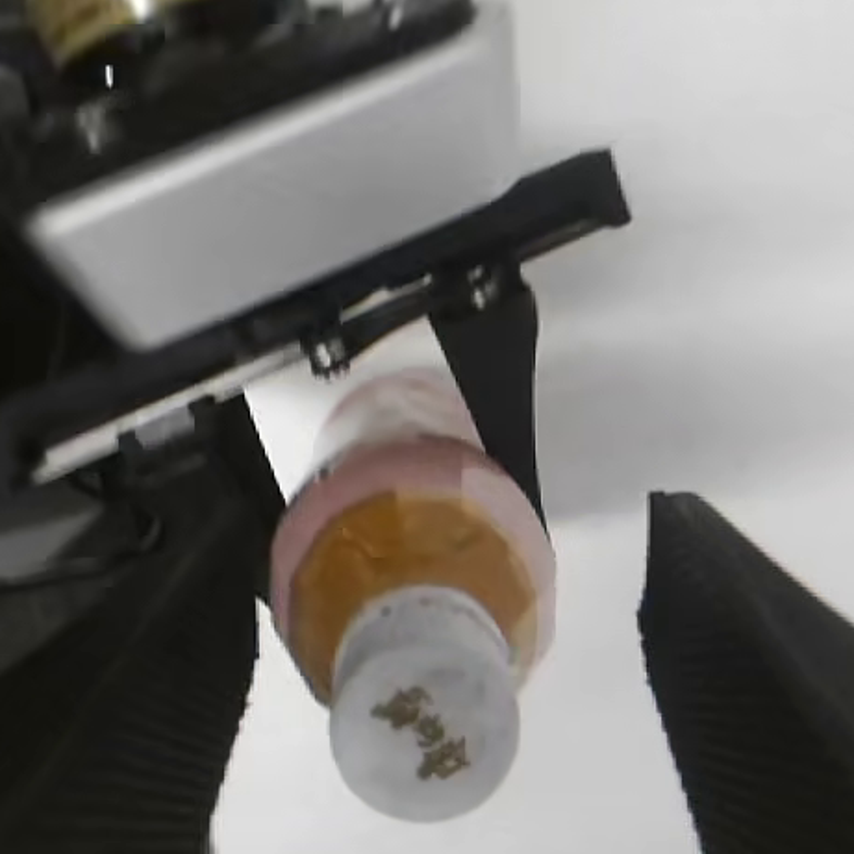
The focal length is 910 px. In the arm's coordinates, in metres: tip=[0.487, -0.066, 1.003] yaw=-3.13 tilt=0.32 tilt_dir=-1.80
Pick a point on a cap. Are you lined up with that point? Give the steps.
Cap: at (423, 732)
Spot straight below the gripper: (422, 453)
Offset right in the image ≈ -0.003 m
Offset up in the image ≈ -0.031 m
Image right, in the arm's axes = (cos(yaw), sin(yaw)) = (cos(-3.13), sin(-3.13)) = (-1.000, -0.012)
Image up, in the arm's axes = (-sin(yaw), cos(yaw)) = (0.012, -1.000)
Move = offset right · image right + offset up · image up = -0.003 · (-1.000, -0.012) + (-0.031) · (0.012, -1.000) = (0.003, 0.031) m
New position = tip + move = (0.487, -0.066) + (0.003, 0.031) = (0.490, -0.035) m
Length of the move = √(0.003² + 0.031²) = 0.031 m
Lined up (within 0.02 m)? 0.031 ≥ 0.02, so no
